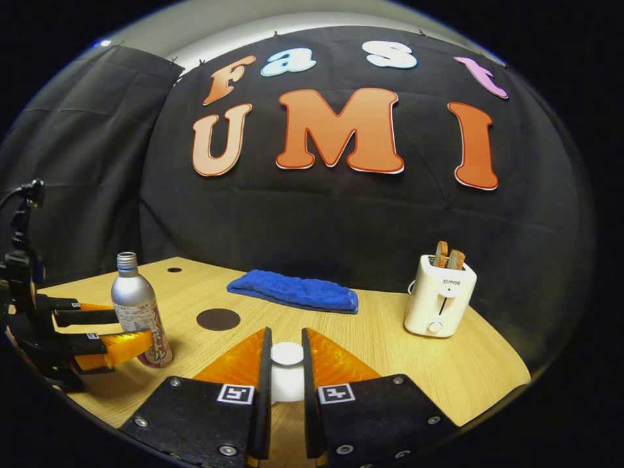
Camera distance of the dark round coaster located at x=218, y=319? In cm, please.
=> 38.0 cm.
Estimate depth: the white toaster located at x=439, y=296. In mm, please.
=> 323 mm.
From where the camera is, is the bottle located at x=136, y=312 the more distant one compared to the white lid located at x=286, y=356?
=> Yes.
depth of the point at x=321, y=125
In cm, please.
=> 54.2 cm.
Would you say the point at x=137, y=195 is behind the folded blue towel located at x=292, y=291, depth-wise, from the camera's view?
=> Yes.
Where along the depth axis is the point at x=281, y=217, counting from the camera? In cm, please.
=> 63.9 cm.
